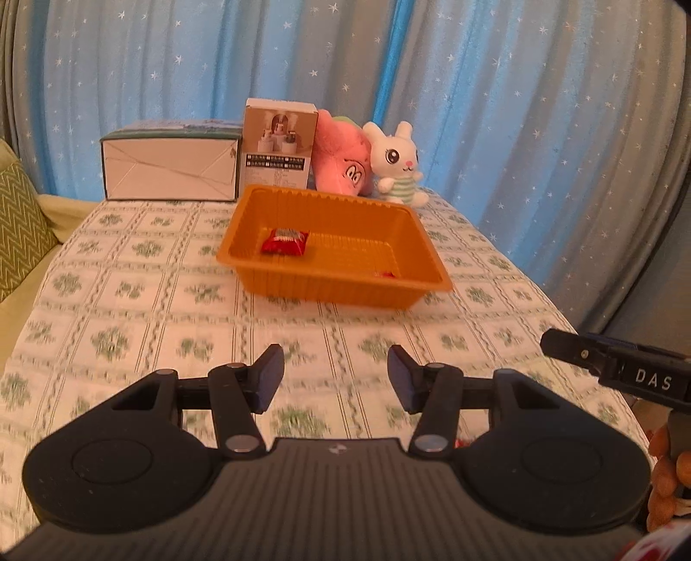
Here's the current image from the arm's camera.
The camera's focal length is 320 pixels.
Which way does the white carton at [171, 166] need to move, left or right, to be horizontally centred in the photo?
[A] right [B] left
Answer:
[A]
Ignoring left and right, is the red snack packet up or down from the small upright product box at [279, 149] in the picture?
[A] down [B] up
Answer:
[A]
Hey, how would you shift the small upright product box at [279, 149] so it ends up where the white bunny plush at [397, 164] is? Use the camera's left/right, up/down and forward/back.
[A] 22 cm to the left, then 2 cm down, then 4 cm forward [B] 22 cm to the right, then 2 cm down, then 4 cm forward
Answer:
[B]
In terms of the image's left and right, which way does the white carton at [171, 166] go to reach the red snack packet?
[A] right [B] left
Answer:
[A]
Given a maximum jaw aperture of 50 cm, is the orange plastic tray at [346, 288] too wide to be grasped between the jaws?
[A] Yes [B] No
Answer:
[B]
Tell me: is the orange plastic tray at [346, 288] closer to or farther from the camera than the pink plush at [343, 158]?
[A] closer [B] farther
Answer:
[A]
